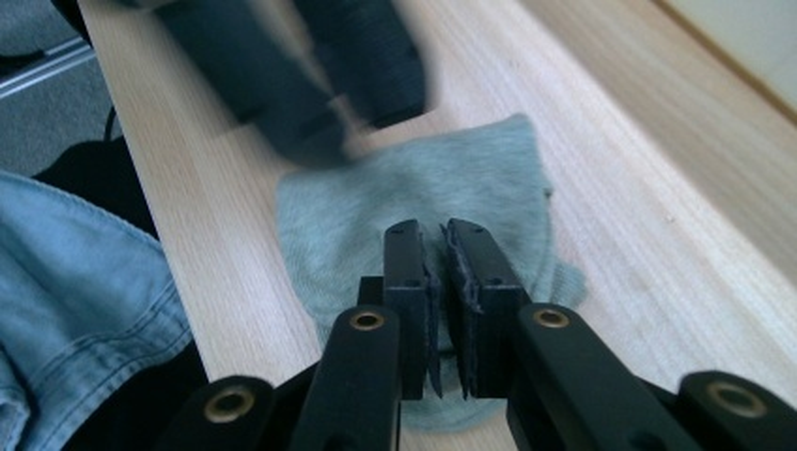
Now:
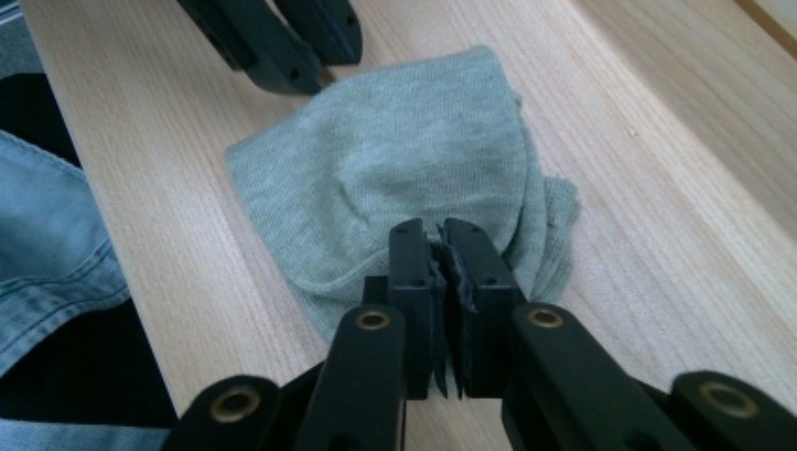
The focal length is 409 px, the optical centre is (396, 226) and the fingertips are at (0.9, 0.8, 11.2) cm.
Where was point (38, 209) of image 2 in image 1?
[102, 267]
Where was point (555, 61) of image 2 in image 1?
[593, 149]
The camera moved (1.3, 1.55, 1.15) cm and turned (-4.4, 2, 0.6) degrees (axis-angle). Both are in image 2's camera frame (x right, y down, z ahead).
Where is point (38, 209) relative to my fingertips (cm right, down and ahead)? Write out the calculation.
In image 1: (102, 267)
Lens distortion: small
Without the rotation = (102, 267) rotated by (4.4, -2, -0.6) degrees = (82, 239)
Parallax in x = 82 − 38 = 44 px
Pixels from centre = 82 − 396 = -314 px
Depth = (focal length × move right − pixels from centre × move ahead) / parallax = (409 × 1.3 − (-314) × 1.15) / 44 = (531.7 − (-361.1)) / 44 = 892.8 / 44 = 20.3 cm
Right of the camera ≈ -18.0 cm
Down from the camera ≈ -0.9 cm
From the fingertips = (right, down, depth) − fingertips = (-18.0, -0.9, 20.3) − (0.9, 0.8, 11.2) = (-18.9, -1.7, 9.1) cm
Between the fingers? no
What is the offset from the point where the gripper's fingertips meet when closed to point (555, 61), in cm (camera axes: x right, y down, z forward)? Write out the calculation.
In image 1: (593, 149)
Lens distortion: small
Without the rotation = (593, 149) rotated by (4.4, -2, -0.6) degrees = (578, 115)
Parallax in y = 115 − 61 = 54 px
Pixels from centre = 115 − 226 = -111 px
Depth = (focal length × move down − pixels from centre × move ahead) / parallax = (409 × 1.55 − (-111) × 1.15) / 54 = (633.95 − (-127.65)) / 54 = 761.6 / 54 = 14.1 cm
Right of the camera = (x − centre x) × depth / focal length = (555 − 396) × 14.1 / 409 = 5.5 cm
Down from the camera = (y − centre y) × depth / focal length = (61 − 226) × 14.1 / 409 = -5.7 cm
From the fingertips = (right, down, depth) − fingertips = (5.5, -5.7, 14.1) − (0.9, 0.8, 11.2) = (4.6, -6.5, 2.9) cm
Between the fingers? no
